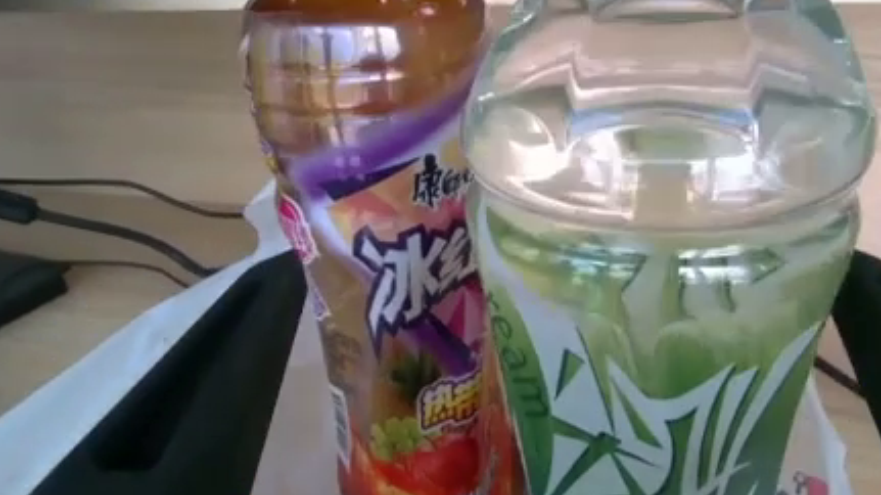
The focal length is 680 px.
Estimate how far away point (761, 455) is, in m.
0.121
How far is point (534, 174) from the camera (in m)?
0.098
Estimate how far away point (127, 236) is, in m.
0.464
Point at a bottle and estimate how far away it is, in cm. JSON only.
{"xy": [671, 123], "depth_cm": 8.9}
